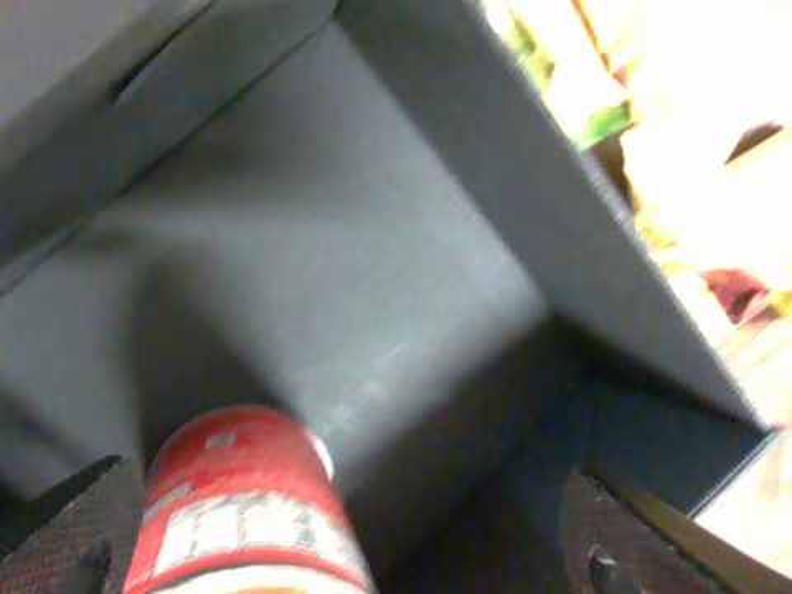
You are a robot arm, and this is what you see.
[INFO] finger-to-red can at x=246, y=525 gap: 3 cm
